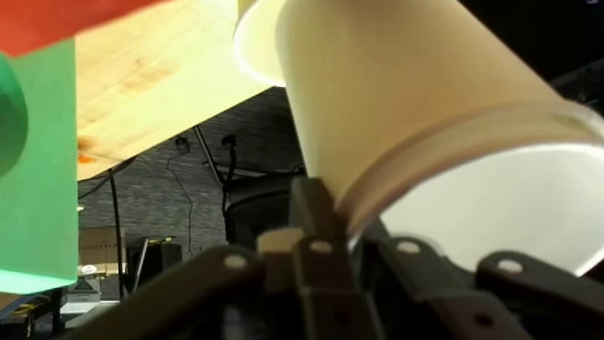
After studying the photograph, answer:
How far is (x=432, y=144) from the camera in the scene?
135 millimetres

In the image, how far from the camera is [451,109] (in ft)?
0.459

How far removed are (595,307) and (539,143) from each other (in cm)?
3.6

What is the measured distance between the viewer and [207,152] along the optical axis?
303.3cm

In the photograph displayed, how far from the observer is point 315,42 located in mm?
180

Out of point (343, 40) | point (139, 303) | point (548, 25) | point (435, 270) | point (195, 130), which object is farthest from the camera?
point (195, 130)

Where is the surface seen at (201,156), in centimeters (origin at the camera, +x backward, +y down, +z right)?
(-316.2, -7.2, -53.3)

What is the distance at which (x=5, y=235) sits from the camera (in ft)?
0.831

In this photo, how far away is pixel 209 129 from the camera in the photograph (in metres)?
2.898

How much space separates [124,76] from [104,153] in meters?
0.141

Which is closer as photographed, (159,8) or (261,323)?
(261,323)

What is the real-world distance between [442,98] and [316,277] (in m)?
0.054

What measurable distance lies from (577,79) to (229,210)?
5.493 feet

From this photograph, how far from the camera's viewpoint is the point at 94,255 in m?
4.415

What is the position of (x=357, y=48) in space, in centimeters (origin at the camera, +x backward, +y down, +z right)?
(-16.6, -3.3, 1.5)

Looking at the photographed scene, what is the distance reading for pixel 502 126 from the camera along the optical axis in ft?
0.445

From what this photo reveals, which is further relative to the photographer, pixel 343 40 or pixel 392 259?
pixel 343 40

